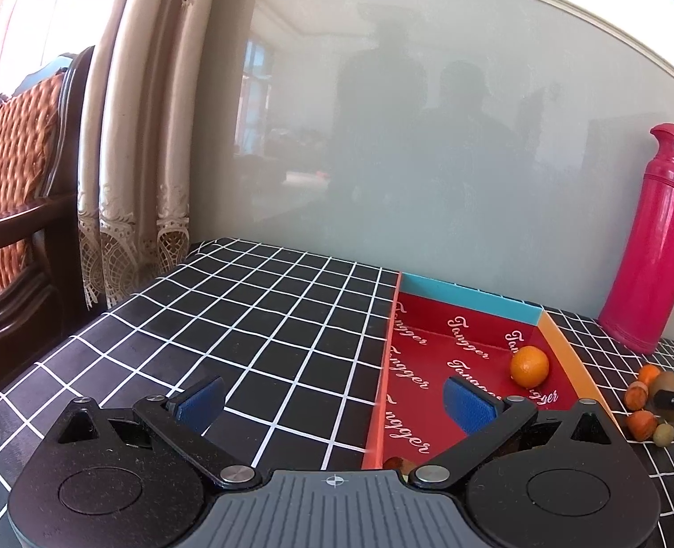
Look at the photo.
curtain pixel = (126, 168)
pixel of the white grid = (245, 328)
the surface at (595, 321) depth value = 444 mm
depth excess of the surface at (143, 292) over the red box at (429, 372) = 43 mm
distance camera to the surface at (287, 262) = 459 mm
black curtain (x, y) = black curtain not found
